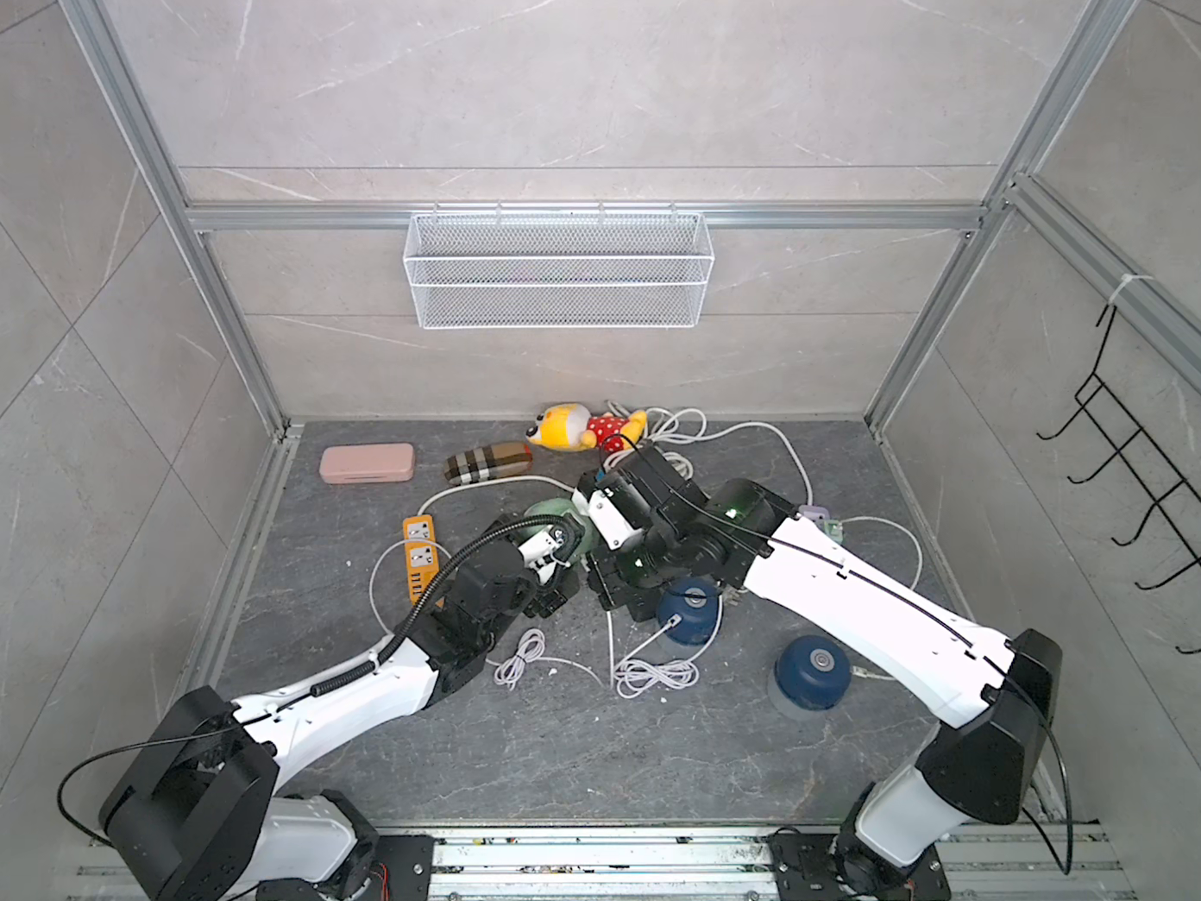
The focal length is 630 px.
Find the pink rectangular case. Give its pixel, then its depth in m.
(338, 462), 1.148 m
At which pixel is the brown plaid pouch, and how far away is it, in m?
(501, 459), 1.125 m
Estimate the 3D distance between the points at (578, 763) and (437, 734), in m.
0.20
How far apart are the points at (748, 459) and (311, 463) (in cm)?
81.3
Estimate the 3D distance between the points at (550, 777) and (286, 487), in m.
0.68
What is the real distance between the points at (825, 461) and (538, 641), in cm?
64.5
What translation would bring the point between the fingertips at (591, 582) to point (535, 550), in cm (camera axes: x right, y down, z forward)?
-6.7, -4.3, -3.0
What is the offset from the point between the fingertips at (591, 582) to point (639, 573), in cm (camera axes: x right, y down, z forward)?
4.1, -3.1, -12.5
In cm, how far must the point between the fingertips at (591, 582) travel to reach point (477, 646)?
17.7
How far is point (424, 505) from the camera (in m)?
1.10
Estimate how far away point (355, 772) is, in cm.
82.8
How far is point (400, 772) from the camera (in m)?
0.83
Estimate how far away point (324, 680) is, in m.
0.50
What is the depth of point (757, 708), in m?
0.88
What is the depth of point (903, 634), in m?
0.45
